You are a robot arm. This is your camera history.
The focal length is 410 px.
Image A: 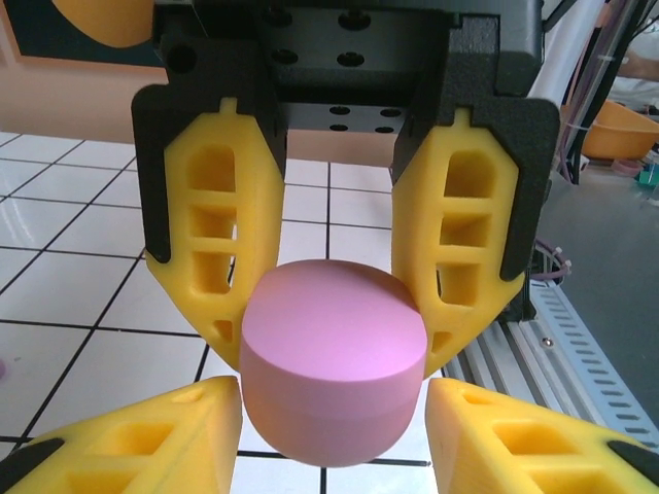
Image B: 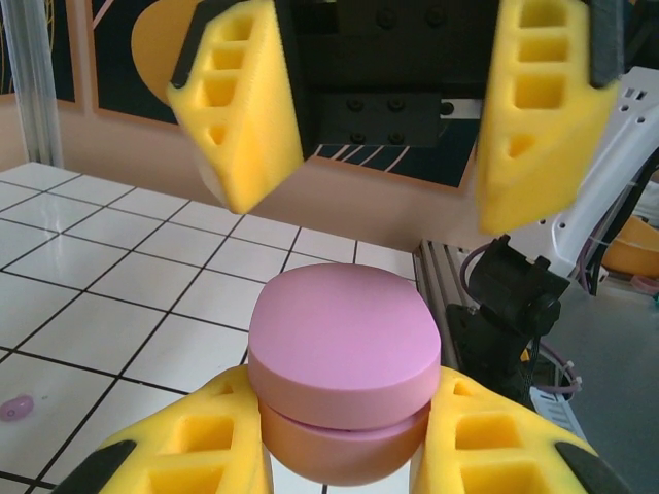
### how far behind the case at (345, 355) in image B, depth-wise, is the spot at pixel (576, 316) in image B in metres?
approx. 0.563 m

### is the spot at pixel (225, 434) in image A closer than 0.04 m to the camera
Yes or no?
no

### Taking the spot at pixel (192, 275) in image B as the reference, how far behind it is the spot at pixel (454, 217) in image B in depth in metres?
approx. 0.220 m

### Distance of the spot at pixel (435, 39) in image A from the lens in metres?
approx. 0.088 m

